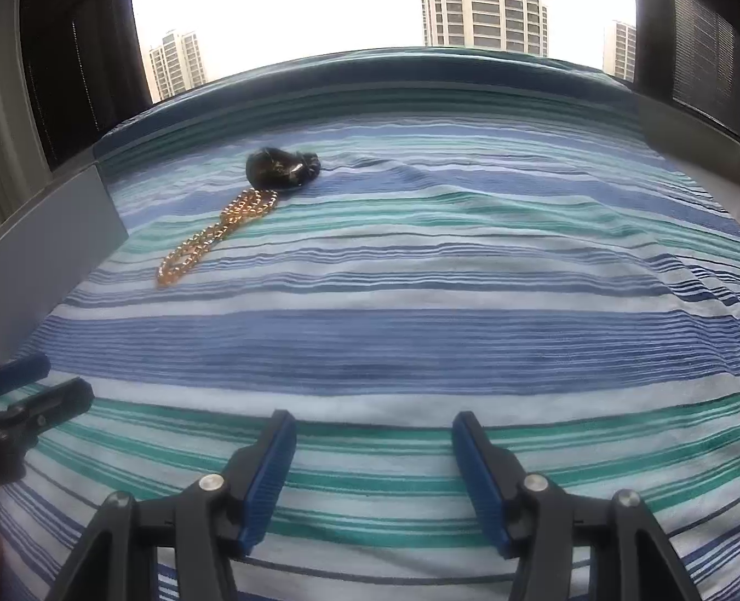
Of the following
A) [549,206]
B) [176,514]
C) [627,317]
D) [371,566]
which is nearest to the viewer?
[176,514]

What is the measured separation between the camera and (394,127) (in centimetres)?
47.2

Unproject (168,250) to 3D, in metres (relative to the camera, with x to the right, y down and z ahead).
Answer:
(-0.184, -0.048, 0.269)

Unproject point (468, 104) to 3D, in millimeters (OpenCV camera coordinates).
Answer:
(174, -356, 517)

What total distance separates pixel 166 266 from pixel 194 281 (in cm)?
4.7

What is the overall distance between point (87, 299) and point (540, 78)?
748mm

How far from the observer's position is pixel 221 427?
0.137m

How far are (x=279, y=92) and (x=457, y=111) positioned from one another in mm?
325

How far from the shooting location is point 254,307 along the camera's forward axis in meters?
0.196

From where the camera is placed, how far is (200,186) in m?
0.382

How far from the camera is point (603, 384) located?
0.437 ft

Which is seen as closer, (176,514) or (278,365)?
(176,514)

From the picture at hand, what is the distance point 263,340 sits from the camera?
0.576 feet

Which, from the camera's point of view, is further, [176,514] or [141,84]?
[141,84]

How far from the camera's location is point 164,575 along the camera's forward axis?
8.2cm

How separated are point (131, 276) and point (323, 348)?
8.33 inches

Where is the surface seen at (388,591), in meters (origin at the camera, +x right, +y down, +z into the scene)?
(0.006, 0.099, 0.083)

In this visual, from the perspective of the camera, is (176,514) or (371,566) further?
(371,566)

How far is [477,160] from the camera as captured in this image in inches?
13.61

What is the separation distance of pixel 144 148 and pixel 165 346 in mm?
662

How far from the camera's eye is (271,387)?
0.153 meters

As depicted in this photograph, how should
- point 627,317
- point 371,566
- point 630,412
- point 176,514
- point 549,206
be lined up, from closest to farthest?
point 176,514, point 371,566, point 630,412, point 627,317, point 549,206

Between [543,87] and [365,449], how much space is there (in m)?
0.666
